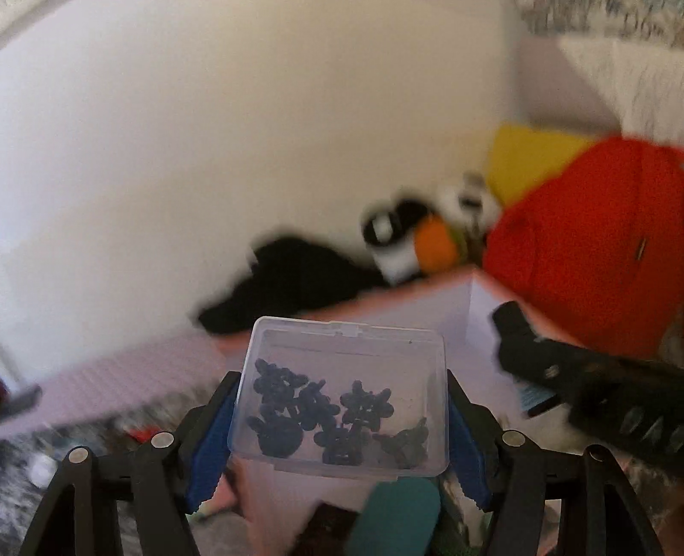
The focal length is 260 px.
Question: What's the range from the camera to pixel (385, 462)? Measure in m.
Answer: 0.069m, roughly.

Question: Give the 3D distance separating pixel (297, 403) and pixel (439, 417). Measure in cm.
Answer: It comes to 4.7cm.

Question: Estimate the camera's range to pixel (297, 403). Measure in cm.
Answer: It's roughly 8.1cm from the lens.

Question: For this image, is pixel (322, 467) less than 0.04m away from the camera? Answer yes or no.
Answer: no

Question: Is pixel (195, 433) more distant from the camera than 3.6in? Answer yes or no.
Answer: no

